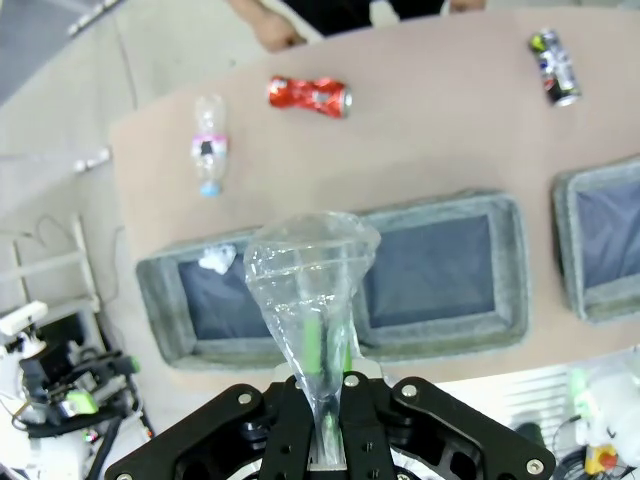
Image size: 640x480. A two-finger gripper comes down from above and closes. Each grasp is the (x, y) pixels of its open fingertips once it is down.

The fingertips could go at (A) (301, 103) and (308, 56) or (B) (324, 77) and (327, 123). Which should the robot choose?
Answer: B

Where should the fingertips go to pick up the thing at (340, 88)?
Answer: [[306, 115], [315, 76]]

